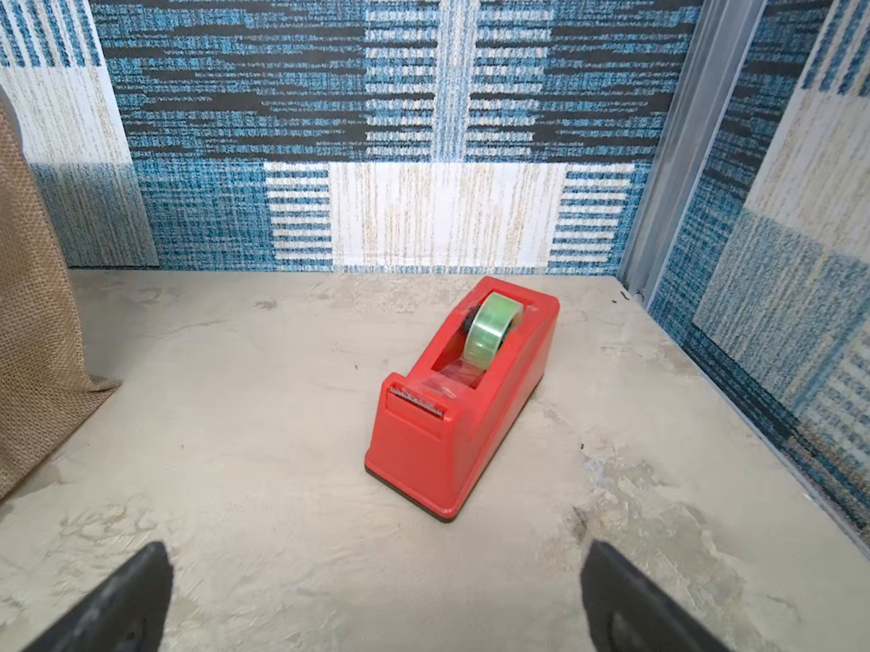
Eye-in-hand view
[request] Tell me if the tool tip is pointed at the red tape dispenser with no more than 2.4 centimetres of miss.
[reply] Nope.
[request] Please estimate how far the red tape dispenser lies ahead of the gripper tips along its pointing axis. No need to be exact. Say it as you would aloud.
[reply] Ten centimetres.
